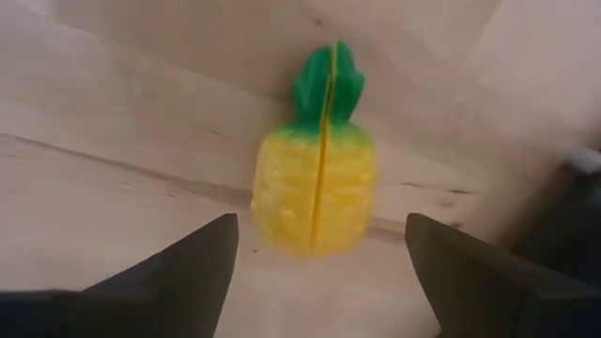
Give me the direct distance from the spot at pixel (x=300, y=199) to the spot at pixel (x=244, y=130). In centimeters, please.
4.5 cm

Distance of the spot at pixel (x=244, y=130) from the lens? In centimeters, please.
13.3 cm

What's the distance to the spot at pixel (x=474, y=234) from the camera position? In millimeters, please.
197 mm

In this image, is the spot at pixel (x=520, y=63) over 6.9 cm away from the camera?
Yes

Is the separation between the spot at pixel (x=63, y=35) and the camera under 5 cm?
No

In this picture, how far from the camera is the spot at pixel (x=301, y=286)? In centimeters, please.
18.8 cm

